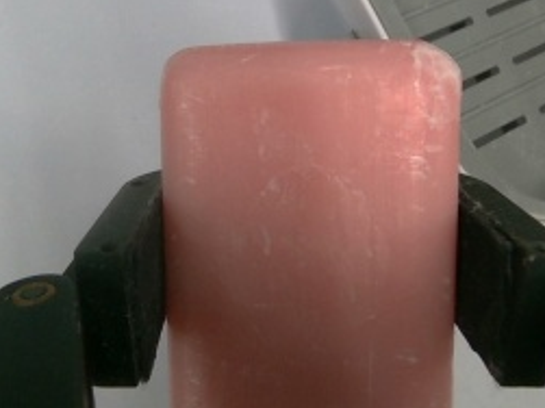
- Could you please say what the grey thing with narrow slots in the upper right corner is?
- It appears to be a grey slotted tray or rack, only partly in view.
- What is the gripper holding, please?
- A pink bar, likely soap.
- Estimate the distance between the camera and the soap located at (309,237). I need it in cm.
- ~7.2 centimetres
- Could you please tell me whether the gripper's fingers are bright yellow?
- No, they're dark, nearly black.
